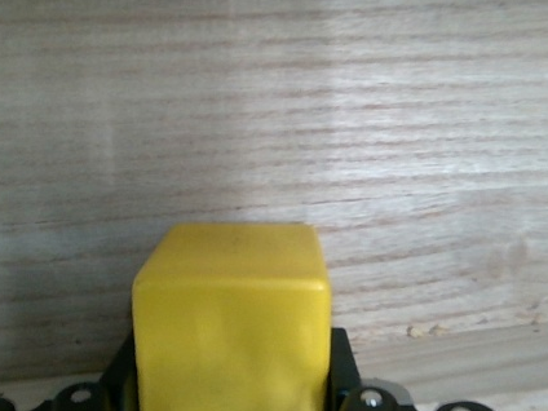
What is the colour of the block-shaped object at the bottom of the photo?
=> Bright yellow
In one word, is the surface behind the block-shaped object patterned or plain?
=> Patterned
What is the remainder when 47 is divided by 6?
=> Five
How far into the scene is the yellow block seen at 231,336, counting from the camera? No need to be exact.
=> 125 millimetres.
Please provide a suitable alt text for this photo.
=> A yellow block with rounded edges appears between black parts in front of a pale, wood-grained surface.
